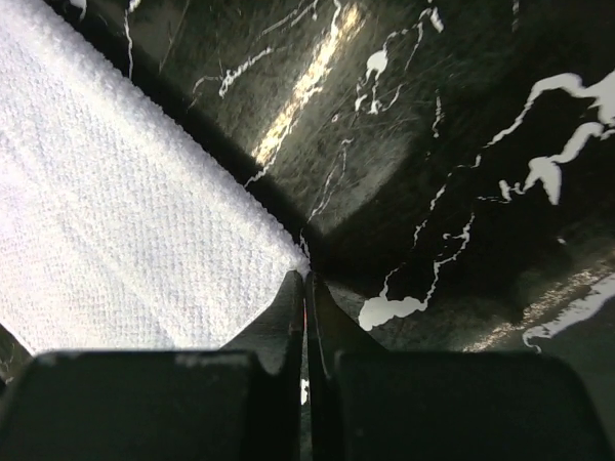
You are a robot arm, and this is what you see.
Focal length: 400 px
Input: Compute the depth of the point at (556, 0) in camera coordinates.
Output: 9.4 centimeters
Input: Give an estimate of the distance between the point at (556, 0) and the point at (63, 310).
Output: 26.5 centimeters
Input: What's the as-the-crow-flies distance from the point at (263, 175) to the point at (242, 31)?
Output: 5.0 centimeters
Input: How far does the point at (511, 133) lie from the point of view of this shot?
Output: 10.8 centimeters
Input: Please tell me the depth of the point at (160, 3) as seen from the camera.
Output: 14.5 centimeters
